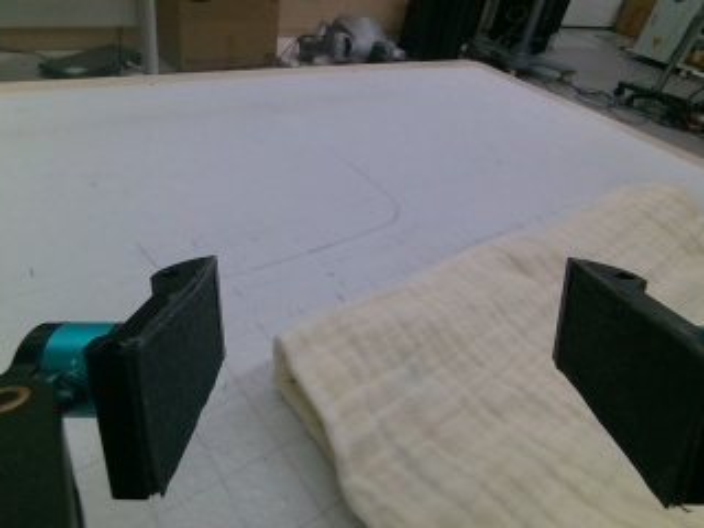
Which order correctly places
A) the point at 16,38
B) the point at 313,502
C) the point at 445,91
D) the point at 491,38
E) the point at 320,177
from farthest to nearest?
the point at 491,38
the point at 16,38
the point at 445,91
the point at 320,177
the point at 313,502

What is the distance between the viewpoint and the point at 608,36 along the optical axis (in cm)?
487.8

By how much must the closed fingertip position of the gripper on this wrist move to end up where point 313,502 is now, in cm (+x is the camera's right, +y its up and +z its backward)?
(-1.9, -6.2, -2.5)

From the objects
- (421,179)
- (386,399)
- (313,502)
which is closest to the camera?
(313,502)

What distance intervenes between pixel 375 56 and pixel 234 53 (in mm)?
696

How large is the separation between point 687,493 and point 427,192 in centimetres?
24.9

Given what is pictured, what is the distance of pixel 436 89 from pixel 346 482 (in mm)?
425

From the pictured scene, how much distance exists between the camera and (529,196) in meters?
0.33

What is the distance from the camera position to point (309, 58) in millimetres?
2515

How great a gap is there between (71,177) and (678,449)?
27.4 centimetres

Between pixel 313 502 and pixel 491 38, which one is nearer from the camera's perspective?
pixel 313 502

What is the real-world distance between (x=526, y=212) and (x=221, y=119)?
21.7cm

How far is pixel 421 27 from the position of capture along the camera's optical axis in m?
2.89

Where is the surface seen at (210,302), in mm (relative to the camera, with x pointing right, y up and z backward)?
(-28, -8, -93)

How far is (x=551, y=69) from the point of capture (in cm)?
332.1

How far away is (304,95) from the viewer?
0.40 meters

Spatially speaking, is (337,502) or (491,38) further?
(491,38)

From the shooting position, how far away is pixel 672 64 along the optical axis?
11.064 feet

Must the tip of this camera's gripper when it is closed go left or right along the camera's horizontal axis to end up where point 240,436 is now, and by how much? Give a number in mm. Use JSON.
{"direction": "left", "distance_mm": 43}

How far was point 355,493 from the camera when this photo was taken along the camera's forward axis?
14.4cm

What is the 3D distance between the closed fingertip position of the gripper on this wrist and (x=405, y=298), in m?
0.09

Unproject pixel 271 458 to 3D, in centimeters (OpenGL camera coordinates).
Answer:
(-2.5, -6.0, -14.7)

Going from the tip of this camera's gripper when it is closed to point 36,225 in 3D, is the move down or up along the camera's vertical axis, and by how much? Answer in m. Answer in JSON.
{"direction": "up", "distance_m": 0.025}

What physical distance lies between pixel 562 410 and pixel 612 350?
11.3 cm

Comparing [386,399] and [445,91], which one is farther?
[445,91]

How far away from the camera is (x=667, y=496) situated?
0.07 m

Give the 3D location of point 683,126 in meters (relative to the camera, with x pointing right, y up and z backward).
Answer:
(2.030, 0.845, -2.943)
